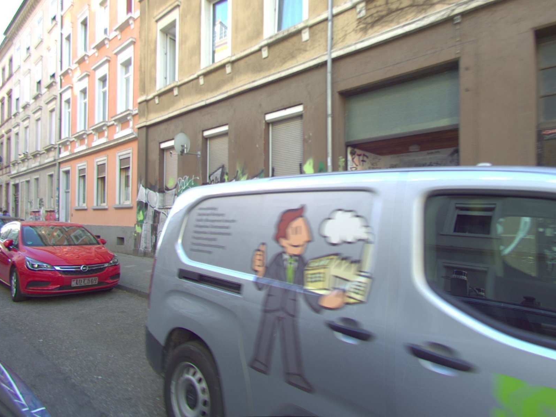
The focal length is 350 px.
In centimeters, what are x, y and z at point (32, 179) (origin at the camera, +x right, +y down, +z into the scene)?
(-1511, -174, 2167)

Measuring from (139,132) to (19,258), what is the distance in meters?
6.69

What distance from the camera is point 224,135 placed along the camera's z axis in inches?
366

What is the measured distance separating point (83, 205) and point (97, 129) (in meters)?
3.71

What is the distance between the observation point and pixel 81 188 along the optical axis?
16525 millimetres

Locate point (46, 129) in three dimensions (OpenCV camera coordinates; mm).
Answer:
(-13128, -4382, 19960)

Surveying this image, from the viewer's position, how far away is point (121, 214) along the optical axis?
13141mm

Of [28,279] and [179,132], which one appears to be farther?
[179,132]

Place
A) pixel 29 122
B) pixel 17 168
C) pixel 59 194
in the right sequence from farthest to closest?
pixel 17 168, pixel 29 122, pixel 59 194

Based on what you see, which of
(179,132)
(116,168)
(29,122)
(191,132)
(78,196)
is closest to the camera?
(179,132)

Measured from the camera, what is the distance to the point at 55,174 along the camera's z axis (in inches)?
732

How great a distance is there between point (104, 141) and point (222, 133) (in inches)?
289

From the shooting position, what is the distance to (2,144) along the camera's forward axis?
2835 centimetres

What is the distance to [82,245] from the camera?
750cm

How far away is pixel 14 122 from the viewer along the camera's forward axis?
2545 cm

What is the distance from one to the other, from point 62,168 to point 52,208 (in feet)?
8.43

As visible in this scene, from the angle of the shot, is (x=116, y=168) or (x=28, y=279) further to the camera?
(x=116, y=168)

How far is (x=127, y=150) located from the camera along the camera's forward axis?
12.8 m

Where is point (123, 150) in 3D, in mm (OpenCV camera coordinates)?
(-5807, -2125, 13146)

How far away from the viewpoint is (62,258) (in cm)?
645

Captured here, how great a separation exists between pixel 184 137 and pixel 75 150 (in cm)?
958

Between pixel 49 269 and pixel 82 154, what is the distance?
10848 millimetres
